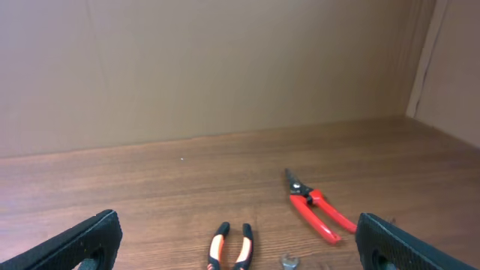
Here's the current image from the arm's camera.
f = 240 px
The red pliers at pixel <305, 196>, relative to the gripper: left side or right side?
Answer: Right
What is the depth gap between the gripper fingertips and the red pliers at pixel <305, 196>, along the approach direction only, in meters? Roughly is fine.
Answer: 0.24 m
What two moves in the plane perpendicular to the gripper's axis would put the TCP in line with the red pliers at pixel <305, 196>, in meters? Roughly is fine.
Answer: Right: 0.11 m and down: 0.18 m
